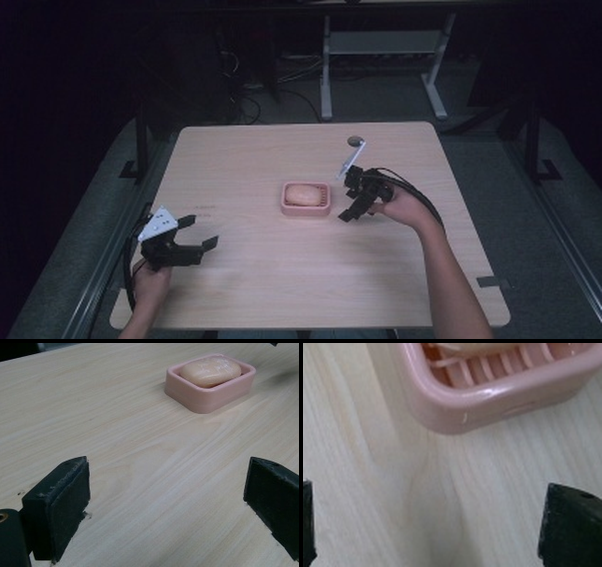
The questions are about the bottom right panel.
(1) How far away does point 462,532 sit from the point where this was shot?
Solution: approx. 15.5 cm
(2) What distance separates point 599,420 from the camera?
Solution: approx. 17.3 cm
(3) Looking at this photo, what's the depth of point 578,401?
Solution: approx. 17.4 cm
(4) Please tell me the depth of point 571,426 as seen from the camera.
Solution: approx. 17.1 cm
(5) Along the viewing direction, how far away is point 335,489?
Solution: approx. 15.3 cm
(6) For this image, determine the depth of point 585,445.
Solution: approx. 17.0 cm
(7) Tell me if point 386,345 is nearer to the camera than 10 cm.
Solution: no
